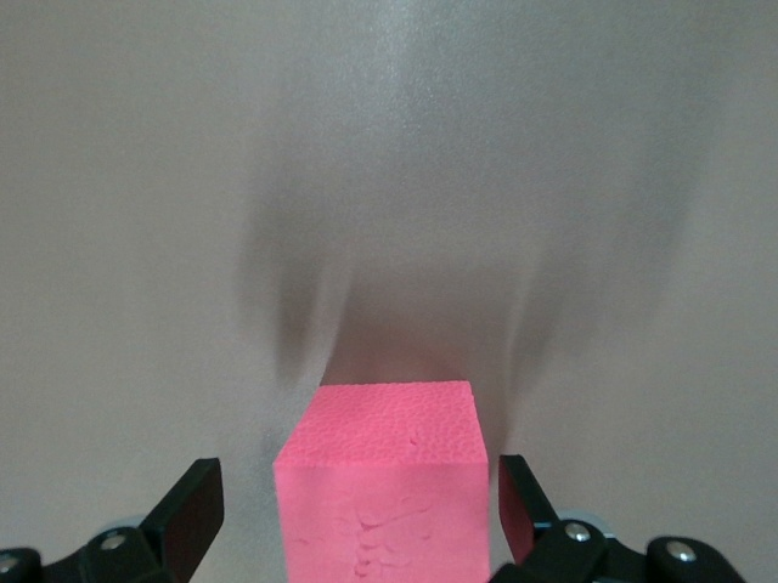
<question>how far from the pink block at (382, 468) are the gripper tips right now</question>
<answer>Roughly 43 millimeters.</answer>
